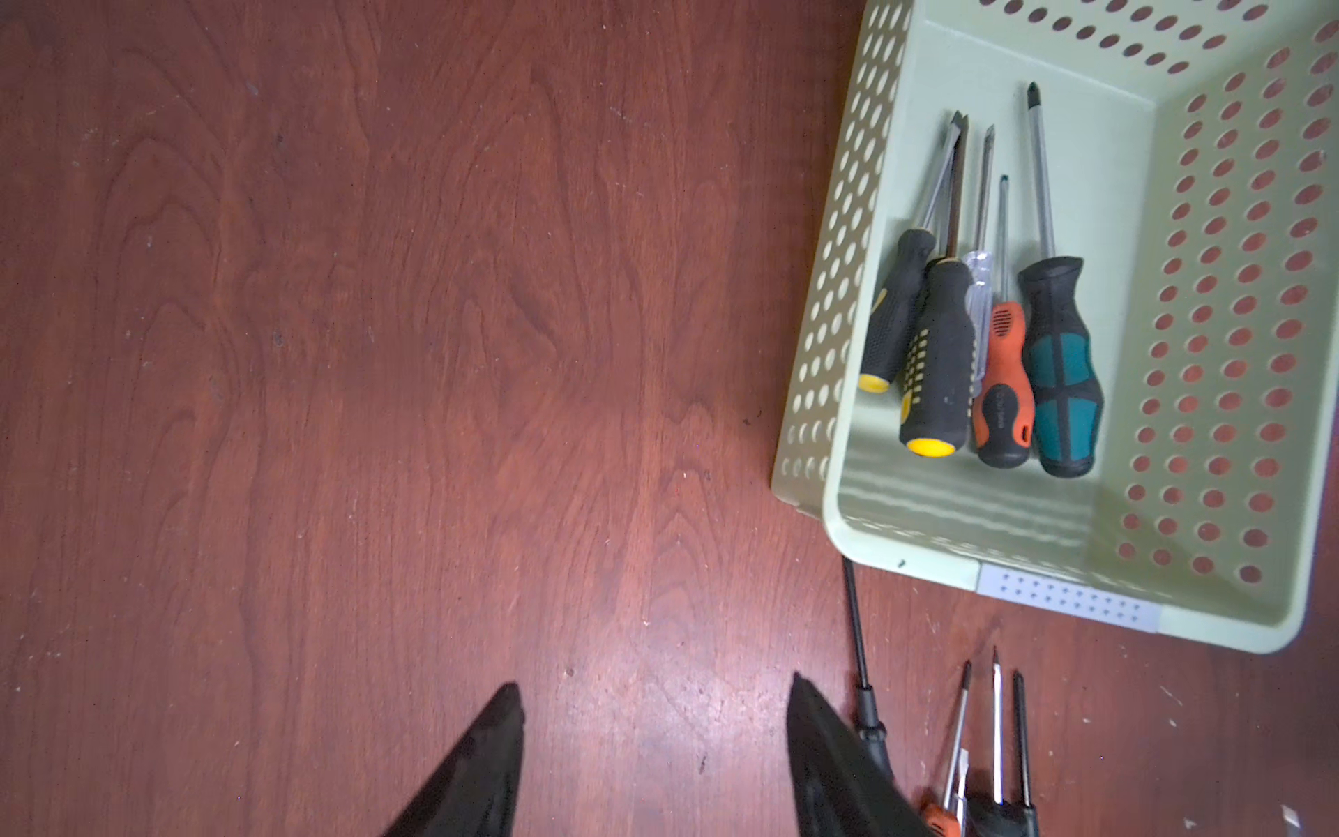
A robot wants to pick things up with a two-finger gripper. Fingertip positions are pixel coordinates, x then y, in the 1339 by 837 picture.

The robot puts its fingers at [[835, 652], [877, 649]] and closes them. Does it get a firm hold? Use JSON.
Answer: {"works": true}

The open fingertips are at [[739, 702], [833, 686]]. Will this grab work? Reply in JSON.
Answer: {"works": false, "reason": "misses"}

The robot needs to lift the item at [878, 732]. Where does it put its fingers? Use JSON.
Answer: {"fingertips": [[812, 720], [910, 685]]}

